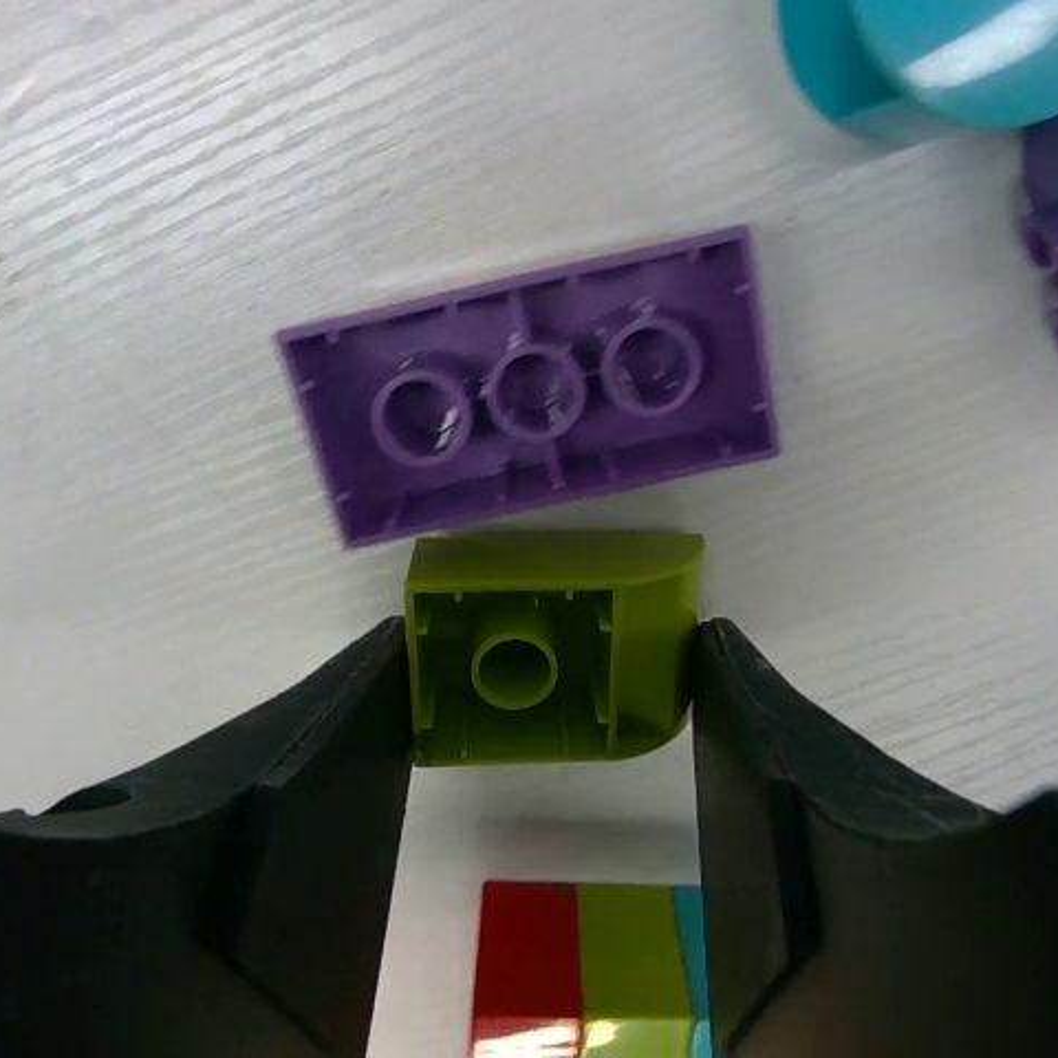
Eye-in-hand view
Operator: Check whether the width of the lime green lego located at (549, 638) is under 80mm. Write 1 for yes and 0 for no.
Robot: 1
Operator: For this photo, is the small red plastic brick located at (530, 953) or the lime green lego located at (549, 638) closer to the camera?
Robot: lime green lego
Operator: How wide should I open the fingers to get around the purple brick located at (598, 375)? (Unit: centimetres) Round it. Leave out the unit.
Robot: 3
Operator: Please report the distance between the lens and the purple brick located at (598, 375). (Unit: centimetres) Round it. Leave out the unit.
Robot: 12
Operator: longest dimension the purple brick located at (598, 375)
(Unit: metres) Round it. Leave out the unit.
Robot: 0.06
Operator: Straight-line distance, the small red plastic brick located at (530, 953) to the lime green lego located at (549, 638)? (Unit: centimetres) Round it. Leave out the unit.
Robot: 7
